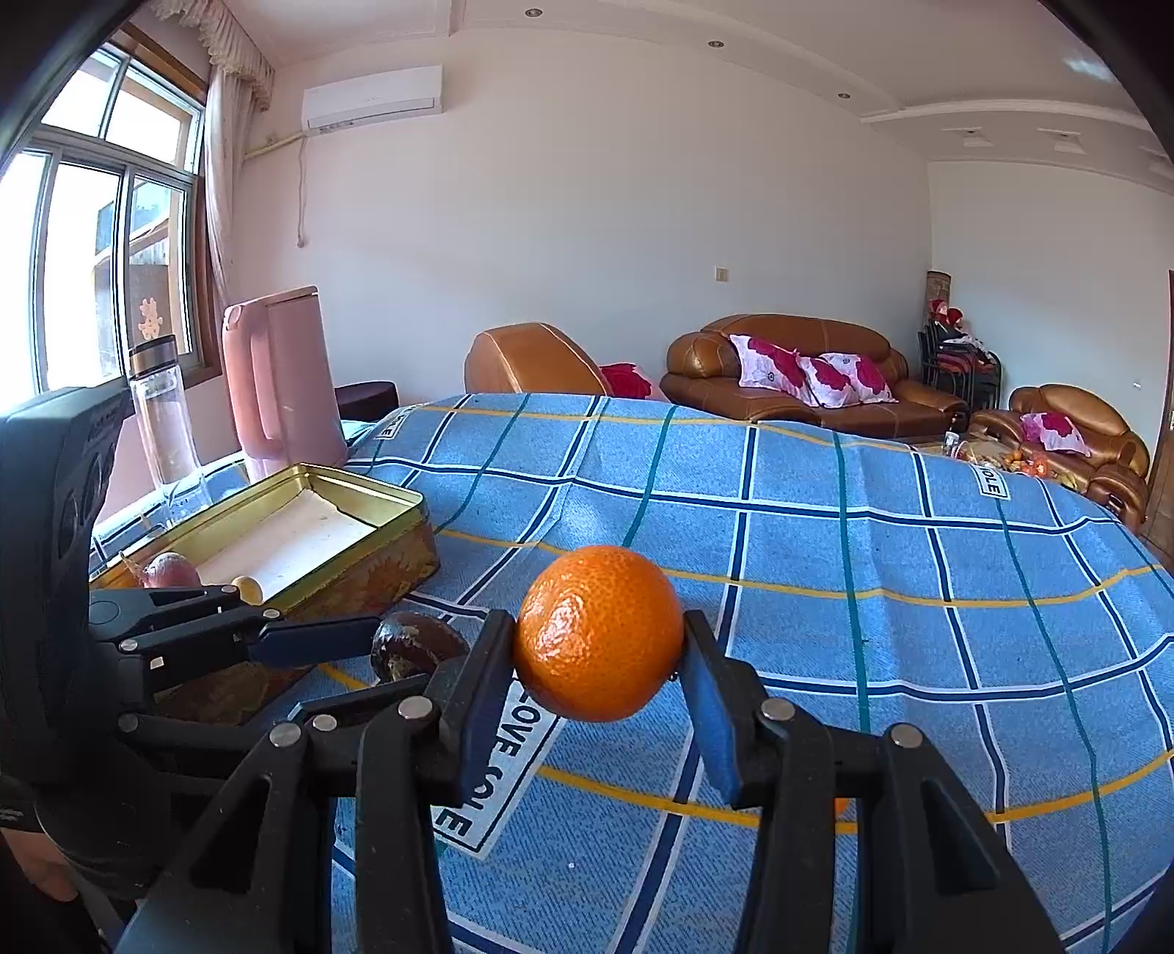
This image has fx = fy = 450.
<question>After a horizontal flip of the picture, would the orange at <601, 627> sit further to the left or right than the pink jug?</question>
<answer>left</answer>
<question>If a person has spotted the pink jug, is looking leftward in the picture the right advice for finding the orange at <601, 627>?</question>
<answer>no</answer>
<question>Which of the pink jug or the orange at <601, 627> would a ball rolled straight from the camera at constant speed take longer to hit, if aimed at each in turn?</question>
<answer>the pink jug</answer>
